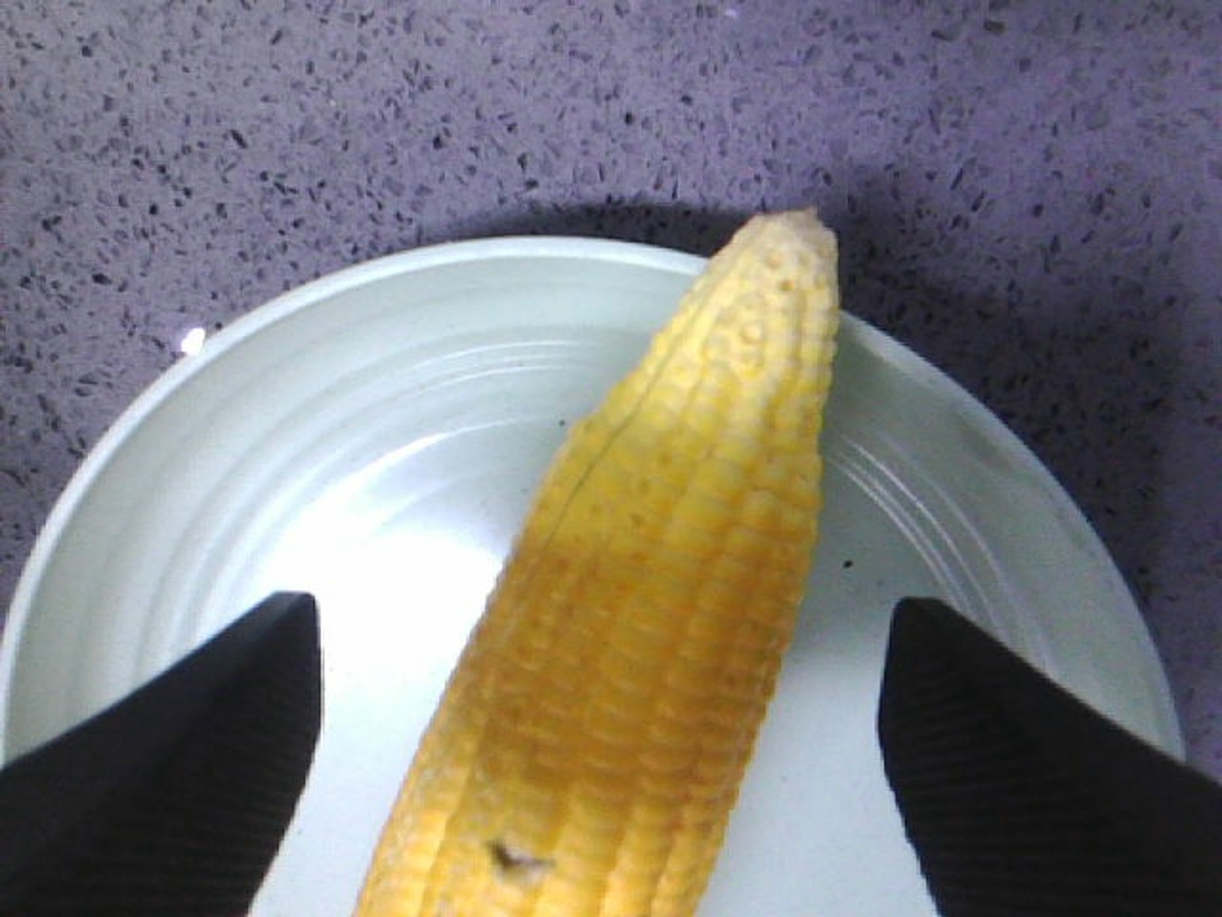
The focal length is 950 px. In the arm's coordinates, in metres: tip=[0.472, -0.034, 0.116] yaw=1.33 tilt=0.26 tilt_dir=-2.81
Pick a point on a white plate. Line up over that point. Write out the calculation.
White plate: at (350, 447)
Spot straight below the gripper: (616, 661)
Gap right in the image: about -0.054 m
Gap up in the image: about 0.019 m
Image right, in the arm's axes = (cos(yaw), sin(yaw)) = (cos(1.33), sin(1.33)) = (0.238, 0.971)
Image up, in the arm's axes = (-sin(yaw), cos(yaw)) = (-0.971, 0.238)
Move = gap right * image right + gap up * image up = -0.054 * (0.238, 0.971) + 0.019 * (-0.971, 0.238) = (-0.031, -0.048) m
Goal = tip + move = (0.472, -0.034) + (-0.031, -0.048) = (0.441, -0.082) m
Distance to move = sqrt((-0.031)^2 + (-0.048)^2) = 0.057 m
Lined up before the move (within 0.02 m)? 0.057 >= 0.02, so no
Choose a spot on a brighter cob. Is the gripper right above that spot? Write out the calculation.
Brighter cob: at (569, 788)
Spot straight below the gripper: (616, 661)
Gap right in the image: about -0.006 m
Gap up in the image: about -0.017 m
Image right, in the arm's axes = (cos(yaw), sin(yaw)) = (cos(1.33), sin(1.33)) = (0.238, 0.971)
Image up, in the arm's axes = (-sin(yaw), cos(yaw)) = (-0.971, 0.238)
Move = gap right * image right + gap up * image up = -0.006 * (0.238, 0.971) + (-0.017) * (-0.971, 0.238) = (0.015, -0.010) m
Goal = tip + move = (0.472, -0.034) + (0.015, -0.010) = (0.487, -0.044) m
Distance to move = sqrt(0.015^2 + (-0.010)^2) = 0.018 m
Lined up (within 0.02 m)? 0.018 < 0.02, so yes
